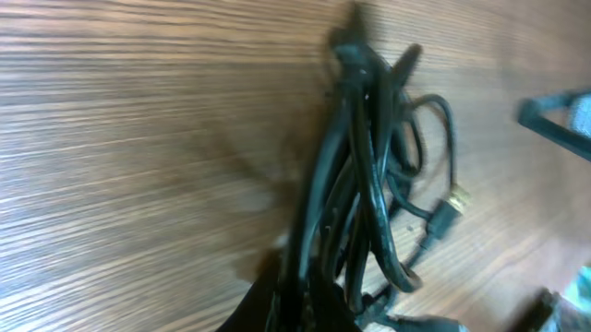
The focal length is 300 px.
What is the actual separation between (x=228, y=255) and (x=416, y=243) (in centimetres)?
17.1

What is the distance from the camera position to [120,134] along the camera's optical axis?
121mm

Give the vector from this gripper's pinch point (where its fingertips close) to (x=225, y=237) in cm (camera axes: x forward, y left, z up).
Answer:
(5.7, 3.5, -0.2)

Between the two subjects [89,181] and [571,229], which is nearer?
[89,181]

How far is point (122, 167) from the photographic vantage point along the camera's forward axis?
0.123 m

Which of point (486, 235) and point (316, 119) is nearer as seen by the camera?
point (316, 119)

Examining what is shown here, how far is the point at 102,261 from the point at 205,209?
4.6 centimetres

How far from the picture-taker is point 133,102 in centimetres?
12.2

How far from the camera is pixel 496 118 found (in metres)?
0.313

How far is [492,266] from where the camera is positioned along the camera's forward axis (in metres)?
0.350

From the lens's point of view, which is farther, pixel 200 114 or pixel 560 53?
pixel 560 53

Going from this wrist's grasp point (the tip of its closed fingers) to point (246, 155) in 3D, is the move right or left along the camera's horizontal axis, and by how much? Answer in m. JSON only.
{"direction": "left", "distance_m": 0.025}

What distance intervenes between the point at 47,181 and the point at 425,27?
0.251 metres

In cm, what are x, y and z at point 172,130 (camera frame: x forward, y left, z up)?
(13.2, 5.5, 1.6)

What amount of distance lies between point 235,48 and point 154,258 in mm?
105

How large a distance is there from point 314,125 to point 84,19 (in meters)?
0.116

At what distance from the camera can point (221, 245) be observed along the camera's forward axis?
15.1cm

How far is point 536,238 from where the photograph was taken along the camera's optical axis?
0.429 m

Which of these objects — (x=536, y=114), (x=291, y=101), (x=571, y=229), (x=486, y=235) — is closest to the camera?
(x=291, y=101)

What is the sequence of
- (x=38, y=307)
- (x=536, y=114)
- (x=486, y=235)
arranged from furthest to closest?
(x=486, y=235) > (x=536, y=114) > (x=38, y=307)

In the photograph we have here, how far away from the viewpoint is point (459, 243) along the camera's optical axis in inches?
11.68

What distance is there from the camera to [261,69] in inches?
6.05

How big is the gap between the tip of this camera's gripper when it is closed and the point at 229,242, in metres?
0.068

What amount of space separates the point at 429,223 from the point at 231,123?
201 mm

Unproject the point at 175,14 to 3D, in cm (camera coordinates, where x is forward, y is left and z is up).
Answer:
(12.8, 5.2, 6.6)

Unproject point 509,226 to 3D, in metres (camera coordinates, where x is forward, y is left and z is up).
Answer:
(0.366, -0.263, -0.074)

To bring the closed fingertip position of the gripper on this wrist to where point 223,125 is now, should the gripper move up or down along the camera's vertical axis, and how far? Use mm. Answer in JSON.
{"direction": "up", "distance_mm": 54}
